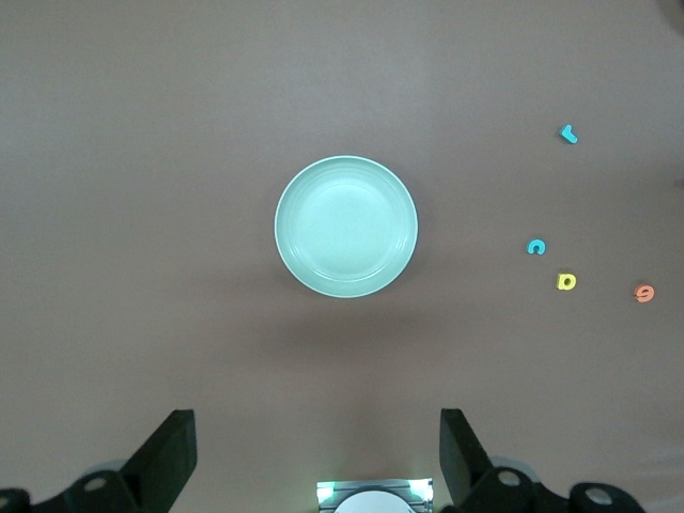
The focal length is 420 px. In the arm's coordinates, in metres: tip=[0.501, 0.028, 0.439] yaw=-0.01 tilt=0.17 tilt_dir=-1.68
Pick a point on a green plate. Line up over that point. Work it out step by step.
Green plate: at (345, 214)
Going straight down, the gripper lands at: (343, 227)
Offset right in the image ≈ 0.005 m
Offset up in the image ≈ 0.018 m
Image right, in the arm's axes = (cos(yaw), sin(yaw)) = (cos(-0.01), sin(-0.01)) = (1.000, -0.010)
Image up, in the arm's axes = (-sin(yaw), cos(yaw)) = (0.010, 1.000)
Move = offset right * image right + offset up * image up = 0.005 * (1.000, -0.010) + 0.018 * (0.010, 1.000) = (0.005, 0.018) m
Goal = tip + move = (0.501, 0.028) + (0.005, 0.018) = (0.506, 0.046) m
Distance to move = sqrt(0.005^2 + 0.018^2) = 0.019 m
Already lined up (within 0.02 m)? 0.019 < 0.02, so yes
